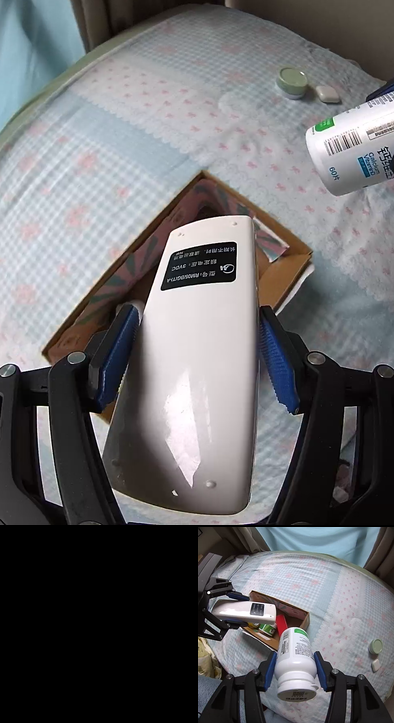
Question: camera distance: the white pill bottle at pixel (296, 662) less than pixel (304, 605)?
Answer: Yes.

Question: I'd like the distance from the camera to pixel (256, 645). (Unit: centimeters) Digits only.
Answer: 42.8

Question: Checking: how far is pixel (267, 674) from my camera right now in centimeters? Digits only.
Answer: 7.5

